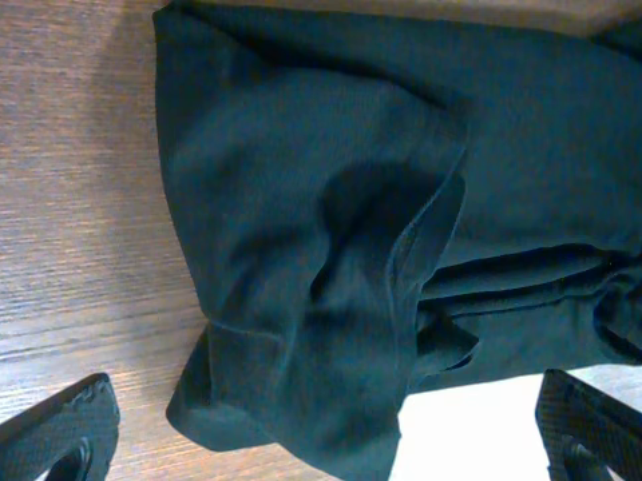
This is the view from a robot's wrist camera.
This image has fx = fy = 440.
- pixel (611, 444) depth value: 0.070 meters
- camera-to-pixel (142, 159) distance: 0.177 meters
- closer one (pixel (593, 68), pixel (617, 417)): Pixel (617, 417)
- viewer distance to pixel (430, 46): 0.190 meters
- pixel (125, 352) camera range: 0.201 meters
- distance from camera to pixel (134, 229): 0.185 meters
